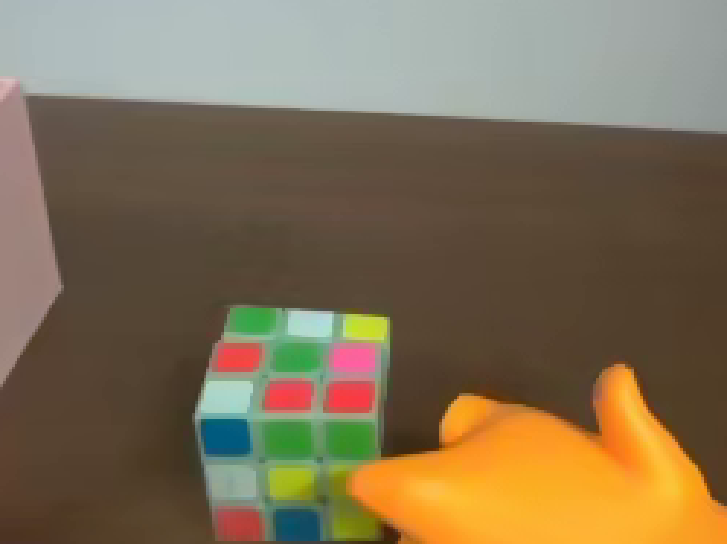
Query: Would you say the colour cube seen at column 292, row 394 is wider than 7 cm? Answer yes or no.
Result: no
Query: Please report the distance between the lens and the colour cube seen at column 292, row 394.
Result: around 29.5 cm
